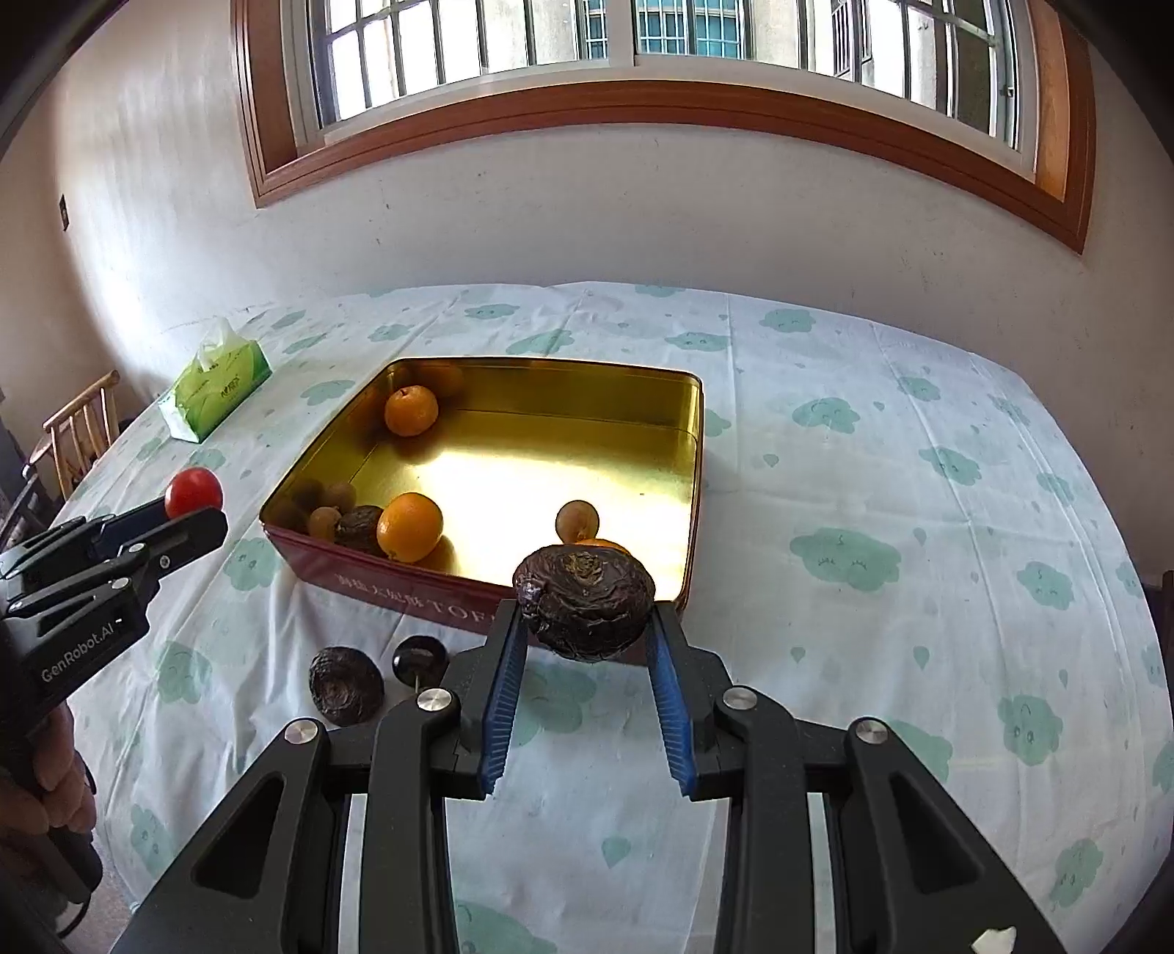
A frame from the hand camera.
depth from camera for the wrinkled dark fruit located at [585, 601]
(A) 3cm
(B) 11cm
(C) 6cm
B
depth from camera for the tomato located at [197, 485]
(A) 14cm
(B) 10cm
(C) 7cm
A
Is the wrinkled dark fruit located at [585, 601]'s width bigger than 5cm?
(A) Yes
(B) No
B
